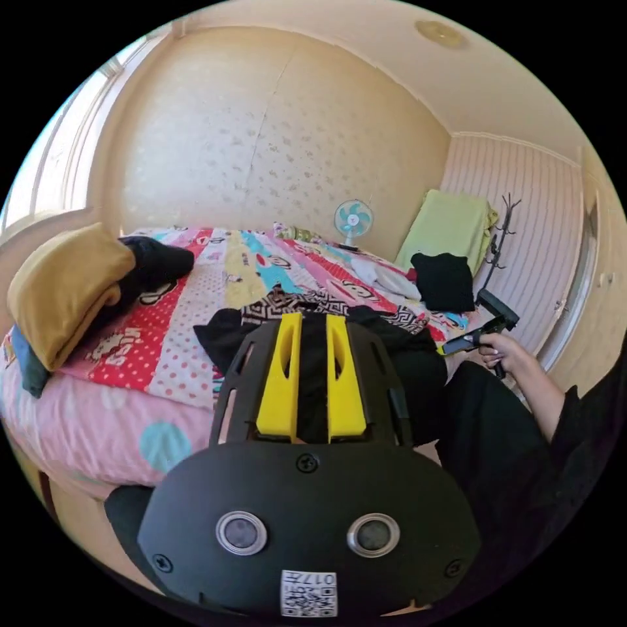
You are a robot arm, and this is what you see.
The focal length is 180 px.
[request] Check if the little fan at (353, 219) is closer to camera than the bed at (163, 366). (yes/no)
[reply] No
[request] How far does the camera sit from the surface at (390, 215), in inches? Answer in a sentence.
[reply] The camera is separated from the surface at (390, 215) by 77.1 inches.
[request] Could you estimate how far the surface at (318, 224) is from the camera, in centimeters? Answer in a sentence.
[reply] The surface at (318, 224) sits 172.2 centimeters from the camera.
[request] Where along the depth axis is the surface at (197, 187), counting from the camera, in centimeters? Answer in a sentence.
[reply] The camera sees the surface at (197, 187) at a depth of 107.8 centimeters.
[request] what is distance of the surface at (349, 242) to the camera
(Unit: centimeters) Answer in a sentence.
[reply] Relative to the camera, the surface at (349, 242) sits at a depth of 173.3 centimeters.
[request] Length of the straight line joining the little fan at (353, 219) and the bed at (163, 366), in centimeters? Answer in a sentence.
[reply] From the little fan at (353, 219) to the bed at (163, 366) it is 178.5 centimeters.
